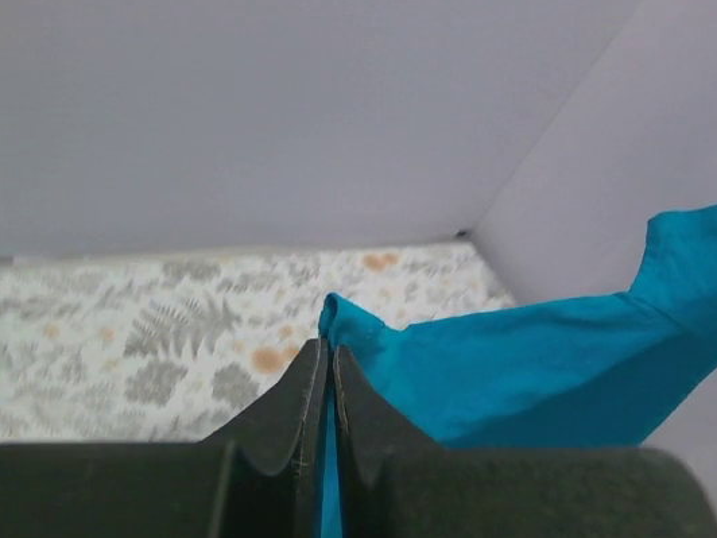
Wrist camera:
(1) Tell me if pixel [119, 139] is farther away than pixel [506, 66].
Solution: no
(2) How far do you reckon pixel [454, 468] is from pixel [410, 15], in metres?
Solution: 0.693 m
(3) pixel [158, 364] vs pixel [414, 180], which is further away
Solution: pixel [414, 180]
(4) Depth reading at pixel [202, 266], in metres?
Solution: 0.729 m
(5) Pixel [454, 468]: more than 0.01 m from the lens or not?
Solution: yes
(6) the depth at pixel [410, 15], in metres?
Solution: 0.646 m
